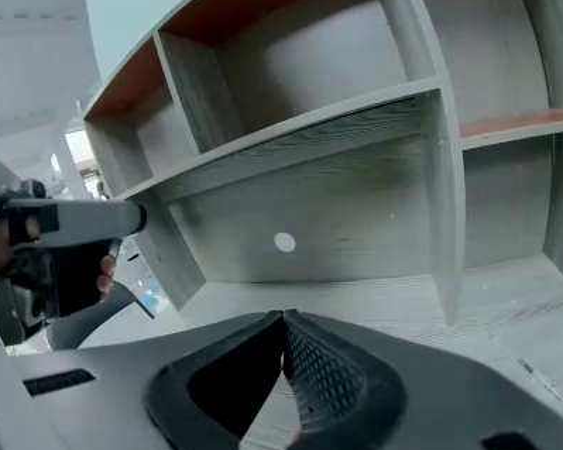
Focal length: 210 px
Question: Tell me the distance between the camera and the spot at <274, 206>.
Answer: About 441 mm

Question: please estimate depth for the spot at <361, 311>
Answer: About 376 mm

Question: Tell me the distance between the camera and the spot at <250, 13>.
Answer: About 245 mm

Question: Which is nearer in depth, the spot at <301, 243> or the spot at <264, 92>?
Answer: The spot at <264, 92>

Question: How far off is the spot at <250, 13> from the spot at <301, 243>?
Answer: About 445 mm

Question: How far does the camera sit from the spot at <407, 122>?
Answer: About 268 mm

